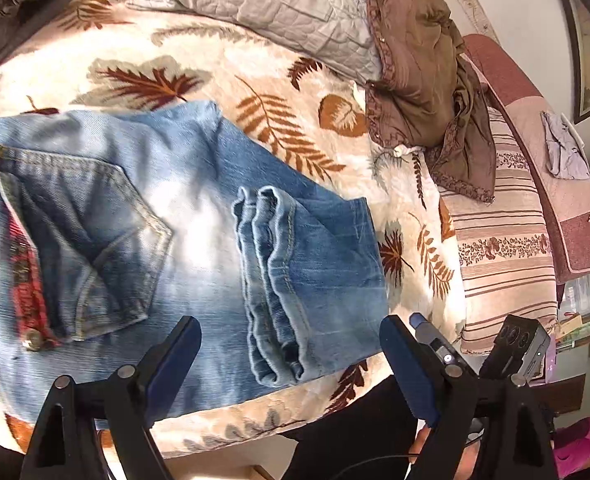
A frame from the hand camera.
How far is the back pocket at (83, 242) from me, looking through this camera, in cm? 10.7
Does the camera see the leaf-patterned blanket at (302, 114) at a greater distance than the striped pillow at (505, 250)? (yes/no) No
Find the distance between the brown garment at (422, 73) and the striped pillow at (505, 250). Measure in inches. 18.3
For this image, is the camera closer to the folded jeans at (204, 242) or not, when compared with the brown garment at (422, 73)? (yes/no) Yes
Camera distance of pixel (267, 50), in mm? 348
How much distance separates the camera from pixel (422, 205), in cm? 50.3
